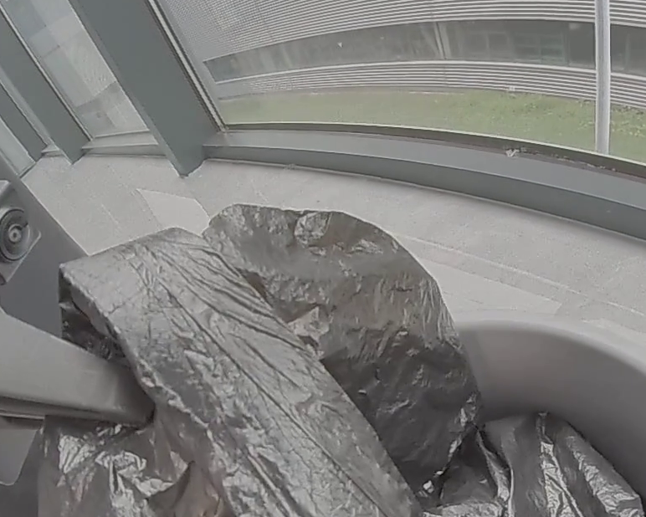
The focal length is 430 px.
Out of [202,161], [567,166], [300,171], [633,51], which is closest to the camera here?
[633,51]

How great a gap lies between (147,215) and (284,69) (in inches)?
19.57

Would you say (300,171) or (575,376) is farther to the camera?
(300,171)

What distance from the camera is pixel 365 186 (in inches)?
30.06

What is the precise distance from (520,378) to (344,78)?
0.710 metres

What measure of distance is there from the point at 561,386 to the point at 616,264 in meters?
0.358

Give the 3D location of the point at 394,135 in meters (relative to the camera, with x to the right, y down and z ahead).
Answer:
(0.117, -0.216, 0.773)

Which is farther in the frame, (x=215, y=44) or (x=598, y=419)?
(x=215, y=44)

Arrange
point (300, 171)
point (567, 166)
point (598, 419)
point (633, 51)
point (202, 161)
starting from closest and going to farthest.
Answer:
point (598, 419) < point (633, 51) < point (567, 166) < point (300, 171) < point (202, 161)

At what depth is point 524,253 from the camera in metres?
0.507

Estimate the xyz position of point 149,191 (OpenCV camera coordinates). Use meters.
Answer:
(-0.485, -0.198, 1.257)

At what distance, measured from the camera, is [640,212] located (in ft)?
1.429

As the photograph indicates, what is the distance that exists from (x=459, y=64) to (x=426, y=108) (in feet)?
0.355

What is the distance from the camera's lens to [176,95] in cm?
113.0

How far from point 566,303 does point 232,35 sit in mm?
835

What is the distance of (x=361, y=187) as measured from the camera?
30.27 inches

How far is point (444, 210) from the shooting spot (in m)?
0.632

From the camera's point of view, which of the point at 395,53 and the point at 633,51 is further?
the point at 395,53

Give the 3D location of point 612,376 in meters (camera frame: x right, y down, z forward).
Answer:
(0.115, 0.042, 0.145)

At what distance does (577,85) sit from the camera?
482 millimetres

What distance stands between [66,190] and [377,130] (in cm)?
162.9

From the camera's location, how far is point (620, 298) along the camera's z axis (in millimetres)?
402

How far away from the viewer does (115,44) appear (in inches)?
39.36
